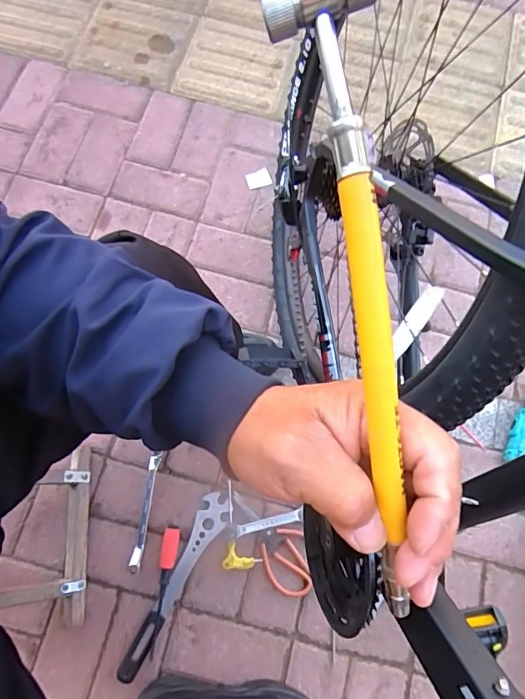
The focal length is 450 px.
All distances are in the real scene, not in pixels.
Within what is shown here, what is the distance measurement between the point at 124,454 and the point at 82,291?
0.606 m

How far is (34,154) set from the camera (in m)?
0.957

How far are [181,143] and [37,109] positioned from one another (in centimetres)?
32.3

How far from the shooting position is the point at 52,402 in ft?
0.989

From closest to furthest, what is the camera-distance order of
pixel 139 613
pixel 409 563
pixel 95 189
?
pixel 409 563, pixel 139 613, pixel 95 189

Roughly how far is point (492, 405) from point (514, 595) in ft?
1.079

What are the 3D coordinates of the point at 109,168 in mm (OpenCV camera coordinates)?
(-326, -386, 959)

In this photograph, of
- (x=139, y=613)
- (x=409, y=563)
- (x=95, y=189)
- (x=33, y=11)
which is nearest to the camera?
(x=409, y=563)

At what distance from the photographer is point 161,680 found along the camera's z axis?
2.358 feet

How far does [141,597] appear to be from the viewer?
75.4cm

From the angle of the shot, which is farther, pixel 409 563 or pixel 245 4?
pixel 245 4

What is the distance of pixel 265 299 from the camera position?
2.925 feet

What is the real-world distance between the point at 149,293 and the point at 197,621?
68.3 centimetres

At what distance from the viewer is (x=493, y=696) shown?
1.119ft

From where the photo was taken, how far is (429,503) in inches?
7.63

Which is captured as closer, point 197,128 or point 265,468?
point 265,468

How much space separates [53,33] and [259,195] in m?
0.632

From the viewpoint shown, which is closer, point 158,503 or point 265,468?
point 265,468

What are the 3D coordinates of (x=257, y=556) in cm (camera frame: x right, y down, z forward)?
(-0.8, 36.0, 77.3)

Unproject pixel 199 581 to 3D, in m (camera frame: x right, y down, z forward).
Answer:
(-0.107, 0.395, 0.761)

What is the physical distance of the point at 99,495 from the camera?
797 mm

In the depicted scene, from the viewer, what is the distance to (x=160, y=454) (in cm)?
80.2

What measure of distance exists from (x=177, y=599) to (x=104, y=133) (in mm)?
939
